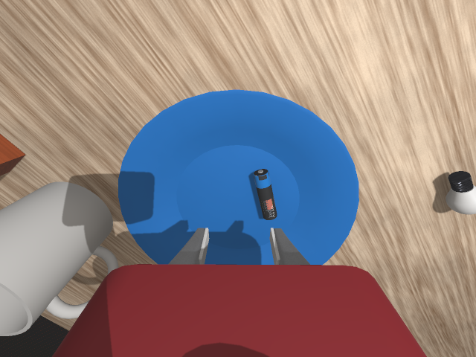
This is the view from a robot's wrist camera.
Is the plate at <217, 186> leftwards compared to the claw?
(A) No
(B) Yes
B
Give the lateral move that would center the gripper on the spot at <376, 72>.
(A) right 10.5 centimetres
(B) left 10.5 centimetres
A
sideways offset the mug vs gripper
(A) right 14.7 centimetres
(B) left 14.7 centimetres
B
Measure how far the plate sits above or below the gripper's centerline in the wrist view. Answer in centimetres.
up 0.7 centimetres
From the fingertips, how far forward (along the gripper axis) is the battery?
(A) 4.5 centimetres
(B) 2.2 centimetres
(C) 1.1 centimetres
A
